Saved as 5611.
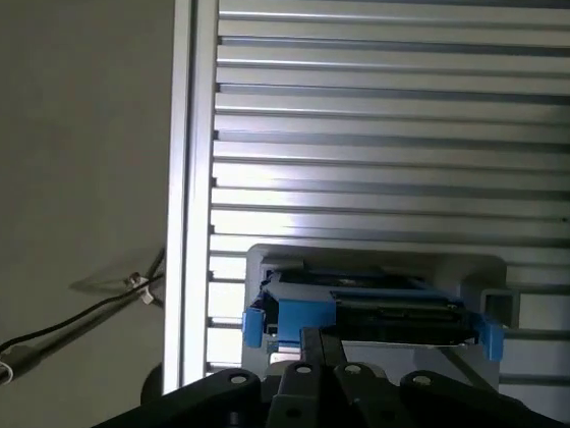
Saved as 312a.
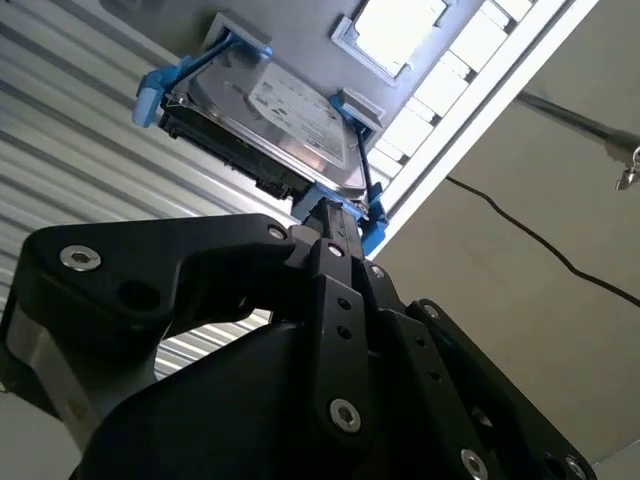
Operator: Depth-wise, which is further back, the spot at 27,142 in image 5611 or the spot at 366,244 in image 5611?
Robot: Of the spot at 27,142 in image 5611 and the spot at 366,244 in image 5611, the one farther from the camera is the spot at 27,142 in image 5611.
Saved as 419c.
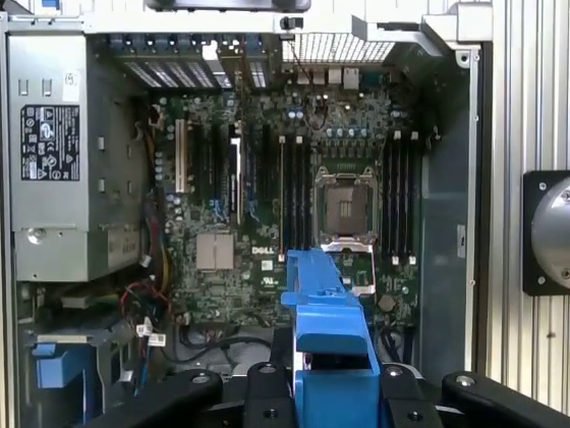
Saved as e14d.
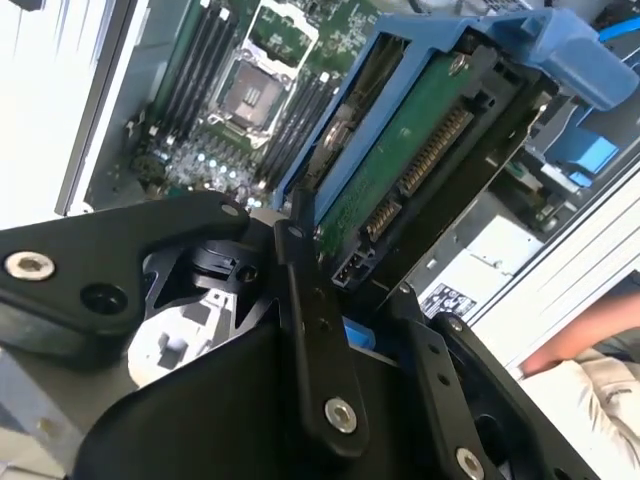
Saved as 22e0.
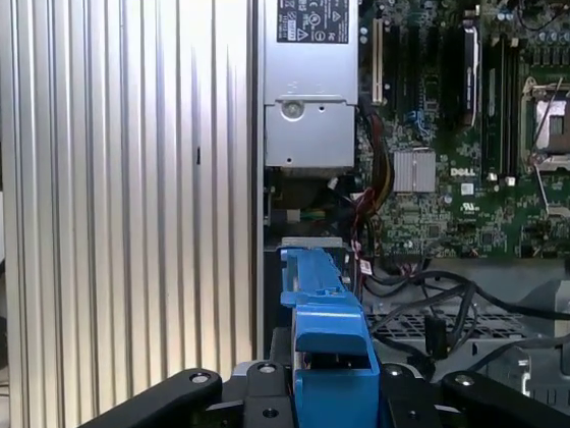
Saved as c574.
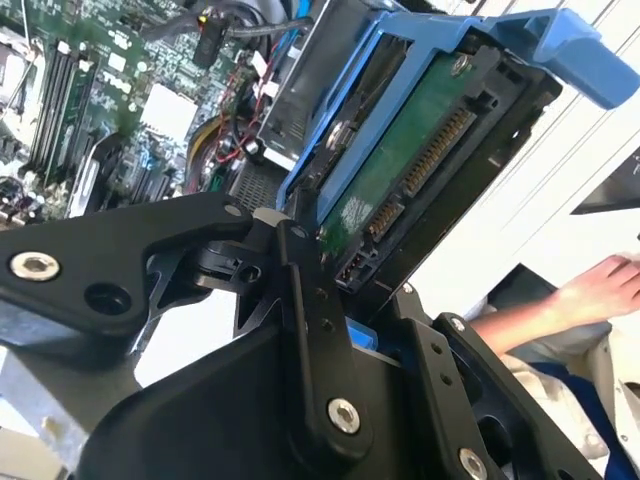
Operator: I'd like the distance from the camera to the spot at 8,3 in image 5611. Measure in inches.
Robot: The picture puts the spot at 8,3 in image 5611 at a depth of 46.5 inches.
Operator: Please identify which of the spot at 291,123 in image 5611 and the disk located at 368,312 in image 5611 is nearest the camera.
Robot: Out of the spot at 291,123 in image 5611 and the disk located at 368,312 in image 5611, closest to the camera is the disk located at 368,312 in image 5611.
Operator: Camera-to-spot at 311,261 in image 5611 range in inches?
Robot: The distance from the camera to the spot at 311,261 in image 5611 is 13.5 inches.
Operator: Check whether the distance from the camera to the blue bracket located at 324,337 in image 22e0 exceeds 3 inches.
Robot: yes
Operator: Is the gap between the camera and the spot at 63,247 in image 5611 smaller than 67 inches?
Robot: yes
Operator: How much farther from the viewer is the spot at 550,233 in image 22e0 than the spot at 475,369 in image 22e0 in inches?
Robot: Along the optical axis, the spot at 550,233 in image 22e0 lies beyond the spot at 475,369 in image 22e0 by 4.0 inches.
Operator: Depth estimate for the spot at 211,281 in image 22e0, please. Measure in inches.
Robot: The spot at 211,281 in image 22e0 lies at roughly 18.5 inches from the camera.
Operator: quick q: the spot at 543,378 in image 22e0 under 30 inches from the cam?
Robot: yes
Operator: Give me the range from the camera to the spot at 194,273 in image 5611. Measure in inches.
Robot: From where the picture was taken, the spot at 194,273 in image 5611 is about 13.6 inches away.
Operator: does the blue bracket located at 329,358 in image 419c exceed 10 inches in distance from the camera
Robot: no
